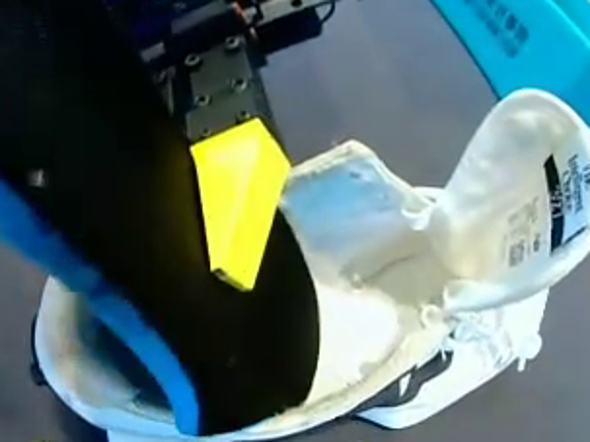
### From the viewpoint of this shot, is pixel x=61, y=417 under 10 inches away? Answer yes or no.
Yes.

### Need the farther of pixel x=505, y=43 and pixel x=407, y=127 from the camera. Use a full sentence.
Of pixel x=505, y=43 and pixel x=407, y=127, the more remote from the camera is pixel x=505, y=43.

### checking depth order, pixel x=516, y=59 or pixel x=382, y=160 nearer the camera? Use a full sentence.
Of pixel x=382, y=160 and pixel x=516, y=59, the one nearer the lens is pixel x=382, y=160.

### quick q: pixel x=357, y=16 under 7 inches from the cam? Answer yes or no.
No.

### Pixel x=534, y=400 — depth (inches)? Use a full sentence.
Relative to the camera, pixel x=534, y=400 sits at a depth of 9.7 inches.

### Distance between pixel x=382, y=160 and pixel x=505, y=43 please
Use inches. Use a full sentence.
The straight-line distance between pixel x=382, y=160 and pixel x=505, y=43 is 10.3 inches.

